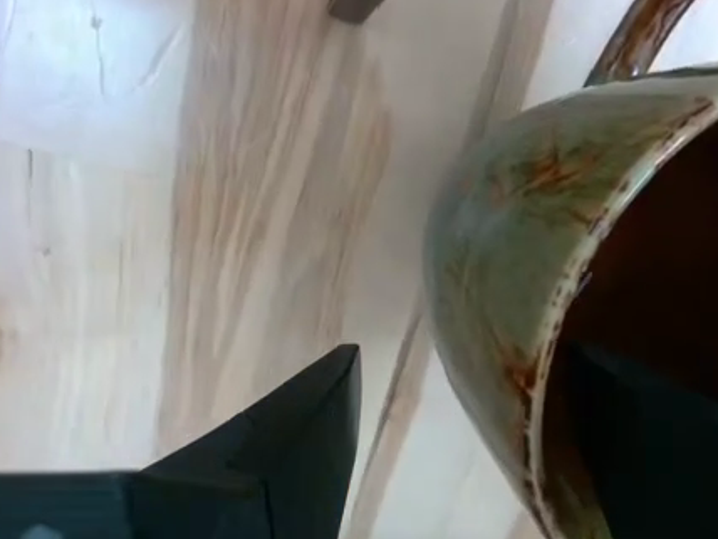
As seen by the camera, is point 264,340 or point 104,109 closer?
point 104,109

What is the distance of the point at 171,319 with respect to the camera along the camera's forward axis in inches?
7.34

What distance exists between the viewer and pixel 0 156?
6.51 inches

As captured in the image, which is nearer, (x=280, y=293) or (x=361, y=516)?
(x=280, y=293)

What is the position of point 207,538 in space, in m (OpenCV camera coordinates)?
(-0.012, 0.022, 0.046)

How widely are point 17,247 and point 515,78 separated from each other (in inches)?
6.59

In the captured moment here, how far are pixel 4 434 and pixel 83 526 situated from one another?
0.183 meters

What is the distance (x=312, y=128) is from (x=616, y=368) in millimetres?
123

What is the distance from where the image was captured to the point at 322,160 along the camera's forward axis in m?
0.180

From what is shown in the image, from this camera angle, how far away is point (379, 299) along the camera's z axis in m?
0.197

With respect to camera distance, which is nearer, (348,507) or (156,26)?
(156,26)

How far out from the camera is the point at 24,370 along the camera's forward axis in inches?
7.22

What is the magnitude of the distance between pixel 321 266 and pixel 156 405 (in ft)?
0.244

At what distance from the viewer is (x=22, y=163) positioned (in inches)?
6.57

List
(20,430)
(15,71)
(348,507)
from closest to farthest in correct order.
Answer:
1. (15,71)
2. (20,430)
3. (348,507)

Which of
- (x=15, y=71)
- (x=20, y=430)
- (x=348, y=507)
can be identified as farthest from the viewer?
(x=348, y=507)

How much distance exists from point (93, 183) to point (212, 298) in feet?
0.163

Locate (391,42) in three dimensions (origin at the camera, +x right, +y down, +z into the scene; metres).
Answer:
(0.011, -0.072, 0.173)

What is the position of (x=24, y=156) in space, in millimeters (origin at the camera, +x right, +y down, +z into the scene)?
(-97, -33, 166)

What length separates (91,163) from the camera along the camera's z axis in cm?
17.0

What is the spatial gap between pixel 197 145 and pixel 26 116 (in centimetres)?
4.6

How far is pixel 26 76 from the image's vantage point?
16.1 cm

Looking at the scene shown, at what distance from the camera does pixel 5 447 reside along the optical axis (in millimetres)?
190
